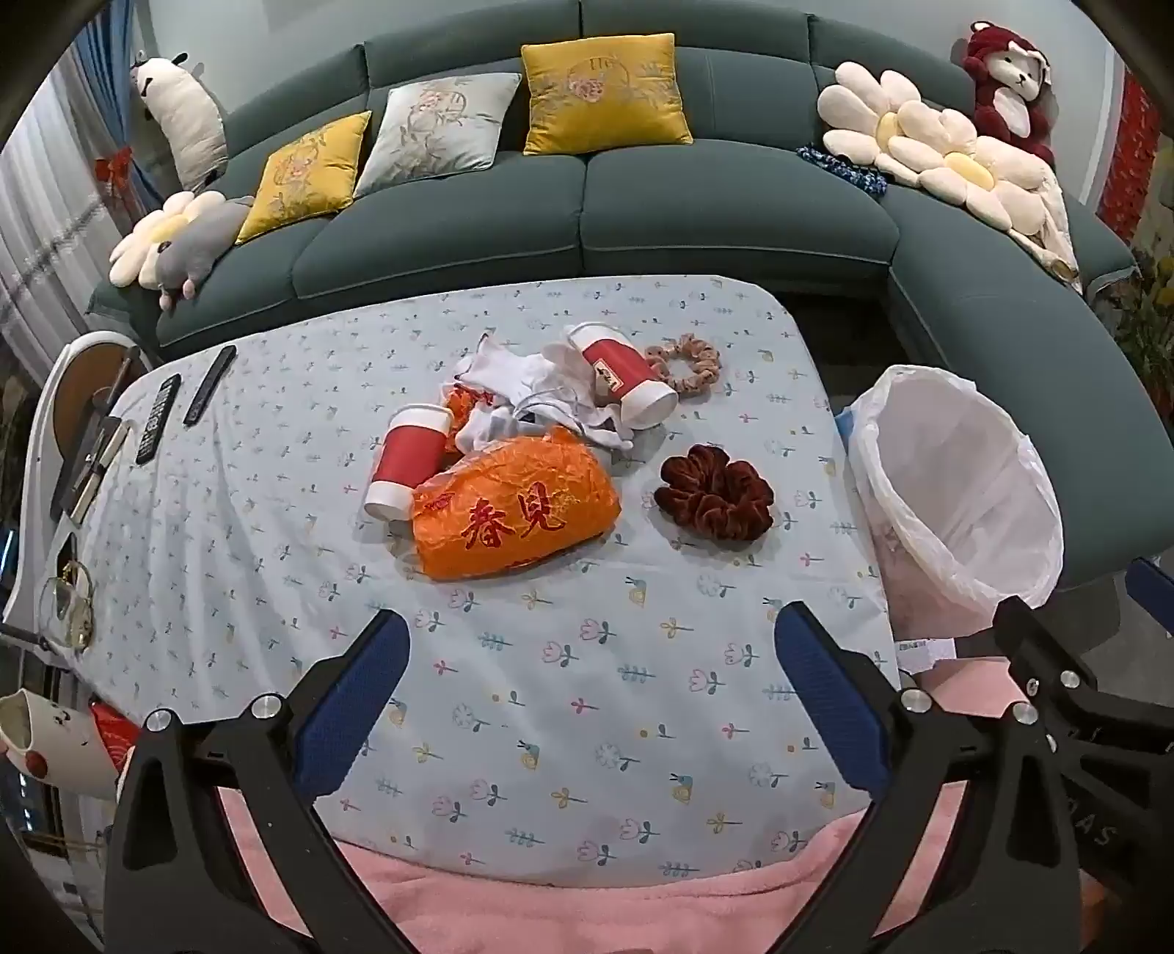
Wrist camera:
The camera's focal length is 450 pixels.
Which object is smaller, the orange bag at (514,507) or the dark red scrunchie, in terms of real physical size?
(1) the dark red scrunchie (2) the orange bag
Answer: 1
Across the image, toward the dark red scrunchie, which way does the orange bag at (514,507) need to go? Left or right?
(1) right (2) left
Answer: 1
